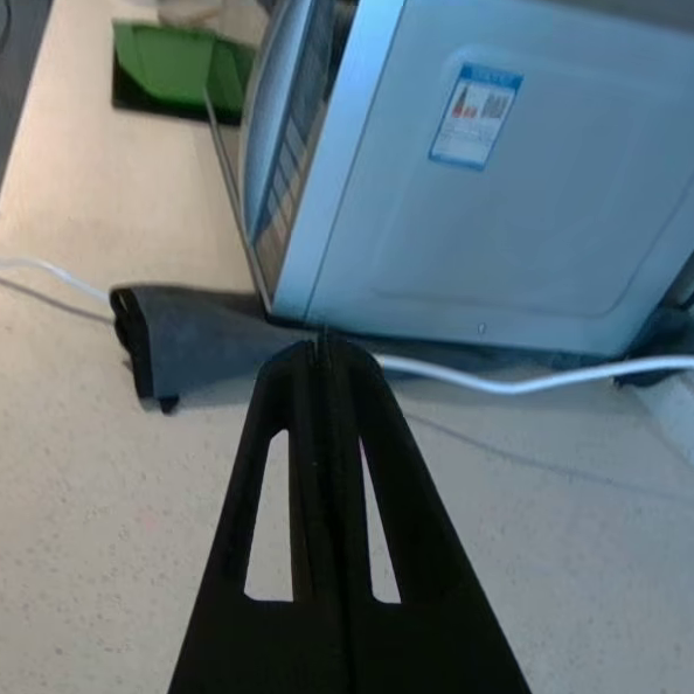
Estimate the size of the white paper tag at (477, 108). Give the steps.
Real span ~ 6.3 cm
Edges: (456, 163), (493, 69)
Span in pixels = sqrt((493 - 456)**2 + (163 - 69)**2) = 101 px
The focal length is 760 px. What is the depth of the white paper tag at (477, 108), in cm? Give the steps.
Depth = focal length * real span / span in pixels = 760 * 6.3 / 101 = 47.4 cm
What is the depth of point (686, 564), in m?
0.516
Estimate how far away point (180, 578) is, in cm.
42.3
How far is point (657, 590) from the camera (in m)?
0.494
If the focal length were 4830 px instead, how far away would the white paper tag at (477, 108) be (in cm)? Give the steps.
Depth = focal length * real span / span in pixels = 4830 * 6.3 / 101 = 301.3 cm
